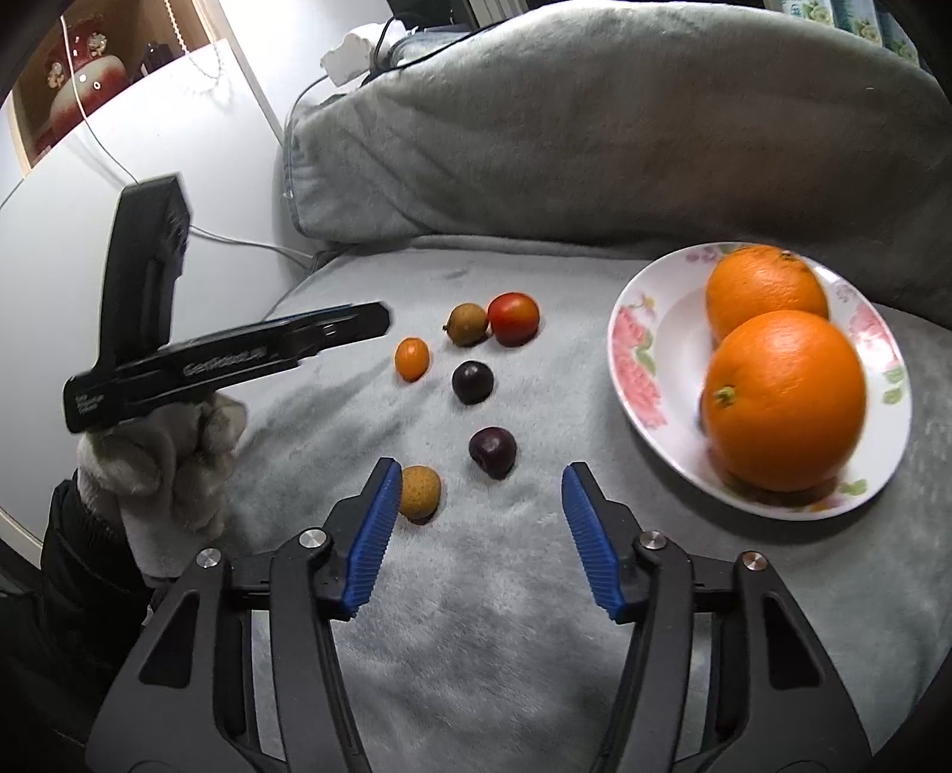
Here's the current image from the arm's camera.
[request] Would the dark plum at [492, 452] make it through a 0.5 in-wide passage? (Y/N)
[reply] N.
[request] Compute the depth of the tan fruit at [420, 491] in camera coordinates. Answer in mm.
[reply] It's 167 mm away.
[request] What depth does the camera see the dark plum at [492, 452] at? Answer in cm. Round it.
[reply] It's roughly 17 cm from the lens.
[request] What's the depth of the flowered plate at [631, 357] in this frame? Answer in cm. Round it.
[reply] Its depth is about 17 cm.
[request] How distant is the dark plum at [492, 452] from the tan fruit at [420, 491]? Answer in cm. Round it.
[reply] ~4 cm
